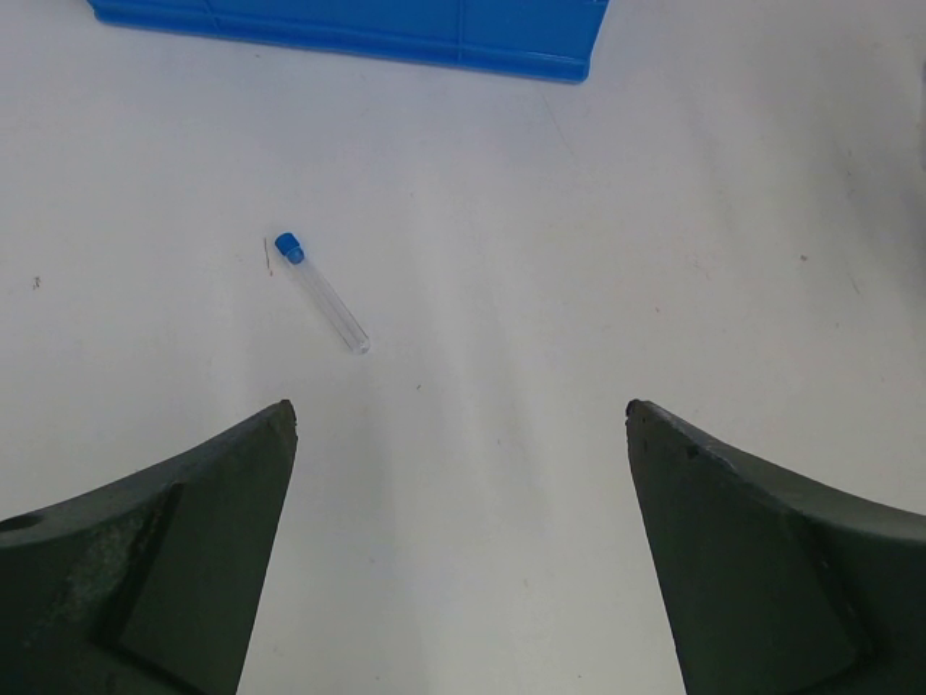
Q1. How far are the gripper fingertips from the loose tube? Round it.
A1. approx. 22cm

